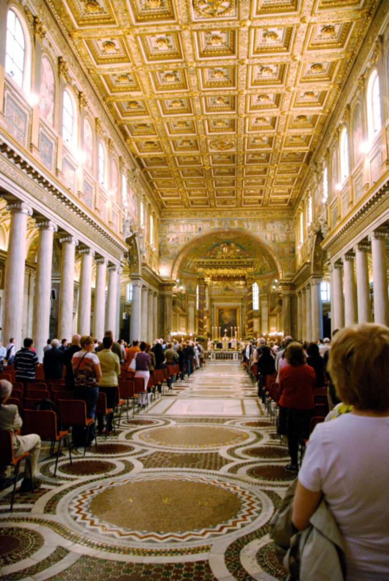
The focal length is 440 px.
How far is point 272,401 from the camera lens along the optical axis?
42.8ft

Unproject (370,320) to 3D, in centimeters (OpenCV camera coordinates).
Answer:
(620, 107, 1538)

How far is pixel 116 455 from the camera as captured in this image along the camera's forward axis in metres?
6.66

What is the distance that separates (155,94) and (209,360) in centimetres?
2327

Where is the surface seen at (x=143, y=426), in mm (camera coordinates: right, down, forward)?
(-1034, 2772, 8875)

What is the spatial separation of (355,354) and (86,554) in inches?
122

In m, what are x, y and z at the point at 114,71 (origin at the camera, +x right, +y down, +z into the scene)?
(-3.28, -8.98, 17.91)

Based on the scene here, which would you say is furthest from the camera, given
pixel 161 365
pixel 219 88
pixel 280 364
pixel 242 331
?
pixel 242 331

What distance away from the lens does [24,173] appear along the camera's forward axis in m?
12.6

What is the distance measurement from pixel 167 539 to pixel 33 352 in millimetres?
5796

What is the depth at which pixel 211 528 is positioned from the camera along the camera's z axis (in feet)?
13.3

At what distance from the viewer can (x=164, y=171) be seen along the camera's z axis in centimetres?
2858

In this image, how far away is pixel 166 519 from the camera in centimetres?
424

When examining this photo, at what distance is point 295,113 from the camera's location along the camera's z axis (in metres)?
21.0

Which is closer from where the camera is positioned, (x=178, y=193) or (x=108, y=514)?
(x=108, y=514)

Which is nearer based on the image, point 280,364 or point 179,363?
point 280,364

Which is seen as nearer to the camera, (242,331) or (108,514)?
(108,514)

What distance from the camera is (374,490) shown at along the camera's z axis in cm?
159

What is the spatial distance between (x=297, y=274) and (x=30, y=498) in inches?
1075

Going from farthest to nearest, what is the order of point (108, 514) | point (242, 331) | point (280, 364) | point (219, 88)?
point (242, 331) → point (219, 88) → point (280, 364) → point (108, 514)

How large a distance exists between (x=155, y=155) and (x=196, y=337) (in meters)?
17.3

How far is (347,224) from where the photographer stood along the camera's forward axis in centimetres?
1747

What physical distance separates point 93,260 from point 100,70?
9845 mm
